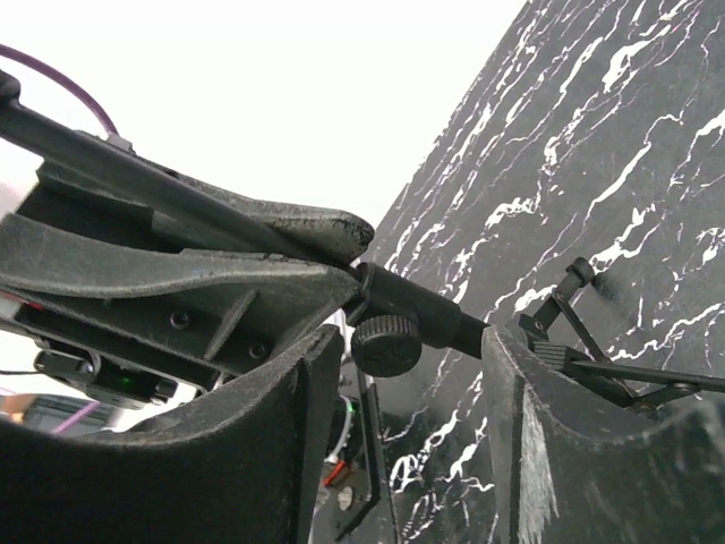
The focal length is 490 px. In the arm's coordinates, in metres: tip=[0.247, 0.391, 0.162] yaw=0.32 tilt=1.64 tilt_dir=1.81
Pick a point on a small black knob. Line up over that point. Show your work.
Small black knob: at (385, 340)
Where the gripper would land: (408, 335)
Gap right in the picture ≈ -0.004 m
Gap up in the picture ≈ -0.002 m
Picture right, in the arm's axes = (cos(yaw), sin(yaw)) = (cos(0.32), sin(0.32)) = (0.949, 0.315)
Picture up, in the arm's axes = (-sin(yaw), cos(yaw)) = (-0.315, 0.949)
Move = gap right × picture right + gap up × picture up = -0.004 × (0.949, 0.315) + (-0.002) × (-0.315, 0.949) = (-0.003, -0.003) m
Goal = tip + move = (0.247, 0.391) + (-0.003, -0.003) = (0.244, 0.388) m
Distance to move = √((-0.003)² + (-0.003)²) = 0.004 m
Lined up before moving (within 0.02 m)? 0.004 < 0.02, so yes
